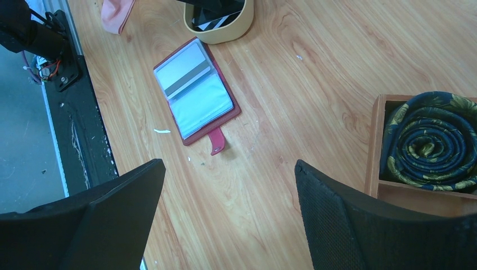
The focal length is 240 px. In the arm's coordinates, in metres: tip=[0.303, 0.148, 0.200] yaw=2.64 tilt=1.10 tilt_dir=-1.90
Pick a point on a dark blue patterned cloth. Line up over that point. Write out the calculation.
Dark blue patterned cloth: pixel (430, 137)
Going straight down, the gripper lands at: (277, 175)
Gap right in the image ≈ 0.157 m
Gap up in the image ≈ 0.032 m
Image right, in the arm's axes = (cos(yaw), sin(yaw)) = (cos(2.64), sin(2.64)) = (-0.877, 0.481)
Image up, in the arm's axes = (-sin(yaw), cos(yaw)) = (-0.481, -0.877)
Move = gap right × image right + gap up × image up = 0.157 × (-0.877, 0.481) + 0.032 × (-0.481, -0.877) = (-0.153, 0.047) m
Goal = tip + move = (0.303, 0.148) + (-0.153, 0.047) = (0.150, 0.195) m
Length of the move = √((-0.153)² + 0.047²) = 0.160 m
Already lined up (within 0.02 m)? 0.160 ≥ 0.02, so no
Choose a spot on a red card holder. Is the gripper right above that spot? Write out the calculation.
Red card holder: pixel (211, 129)
Going straight down, the gripper lands at: (277, 175)
Gap right in the image ≈ -0.097 m
Gap up in the image ≈ 0.069 m
Image right, in the arm's axes = (cos(yaw), sin(yaw)) = (cos(2.64), sin(2.64)) = (-0.877, 0.481)
Image up, in the arm's axes = (-sin(yaw), cos(yaw)) = (-0.481, -0.877)
Move = gap right × image right + gap up × image up = -0.097 × (-0.877, 0.481) + 0.069 × (-0.481, -0.877) = (0.052, -0.107) m
Goal = tip + move = (0.303, 0.148) + (0.052, -0.107) = (0.355, 0.041) m
Length of the move = √(0.052² + (-0.107)²) = 0.119 m
Lined up (within 0.02 m)? 0.119 ≥ 0.02, so no
